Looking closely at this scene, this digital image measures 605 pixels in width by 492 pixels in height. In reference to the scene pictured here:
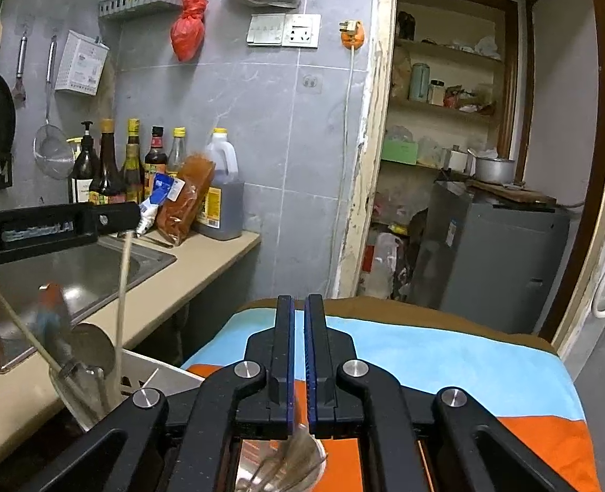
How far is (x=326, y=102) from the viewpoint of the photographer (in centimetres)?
66.7

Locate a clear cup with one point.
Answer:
[80,388]

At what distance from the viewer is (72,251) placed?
621 millimetres

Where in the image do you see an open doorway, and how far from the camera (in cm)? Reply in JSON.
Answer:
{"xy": [474, 130], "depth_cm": 174.2}

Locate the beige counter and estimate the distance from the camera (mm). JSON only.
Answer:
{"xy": [206, 267], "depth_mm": 599}

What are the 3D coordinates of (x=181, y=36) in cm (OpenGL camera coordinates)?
(-28.3, 48.6, -60.5)

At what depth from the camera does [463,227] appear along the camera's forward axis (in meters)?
1.015

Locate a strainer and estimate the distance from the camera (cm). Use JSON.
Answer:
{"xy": [51, 140], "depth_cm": 61.2}

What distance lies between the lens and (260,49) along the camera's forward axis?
0.654m

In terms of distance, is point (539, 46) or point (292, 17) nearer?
point (292, 17)

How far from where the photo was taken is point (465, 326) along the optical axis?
1.516 ft

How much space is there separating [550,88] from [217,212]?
1618mm

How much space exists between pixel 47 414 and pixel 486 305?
129.7cm

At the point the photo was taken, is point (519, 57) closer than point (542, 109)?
No

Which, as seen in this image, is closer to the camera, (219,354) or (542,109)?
(219,354)

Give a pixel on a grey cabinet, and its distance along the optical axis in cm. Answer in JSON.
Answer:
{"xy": [501, 256], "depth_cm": 101.4}

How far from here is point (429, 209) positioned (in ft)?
4.816

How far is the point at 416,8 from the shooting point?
1.553 meters

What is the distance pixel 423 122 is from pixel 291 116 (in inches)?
56.46

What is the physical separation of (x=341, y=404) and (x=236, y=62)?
788mm

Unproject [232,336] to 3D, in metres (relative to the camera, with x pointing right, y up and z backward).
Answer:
(-0.092, -0.122, -0.416)

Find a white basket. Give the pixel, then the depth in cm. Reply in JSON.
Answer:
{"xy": [153, 372], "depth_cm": 19.6}

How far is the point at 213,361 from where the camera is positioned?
363mm
